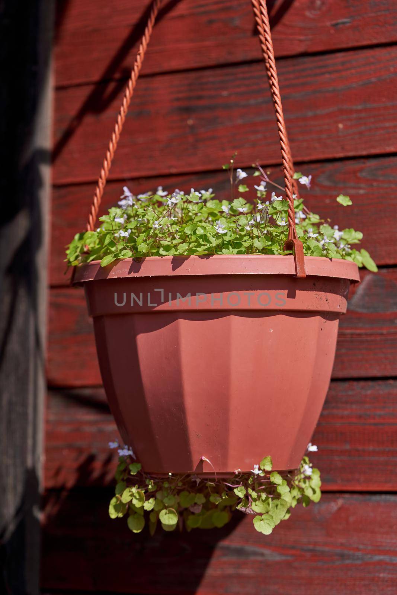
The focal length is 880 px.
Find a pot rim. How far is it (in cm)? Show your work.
Location: (215, 266)
Opposite edges: (74, 268), (355, 263)
Span in pixels = sqrt((355 - 74)**2 + (268 - 263)**2) = 281 px
Physical span ~ 24.8 cm
Depth = focal length * physical span / span in pixels = 880 * 24.8 / 281 = 77.7 cm
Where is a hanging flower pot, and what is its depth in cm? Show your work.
Location: (215, 354)
Opposite edges: (99, 359), (334, 349)
Span in pixels = sqrt((334 - 99)**2 + (359 - 349)**2) = 235 px
Physical span ~ 21.2 cm
Depth = focal length * physical span / span in pixels = 880 * 21.2 / 235 = 79.4 cm
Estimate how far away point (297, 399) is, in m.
0.81
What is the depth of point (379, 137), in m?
0.98
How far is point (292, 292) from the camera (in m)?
0.79
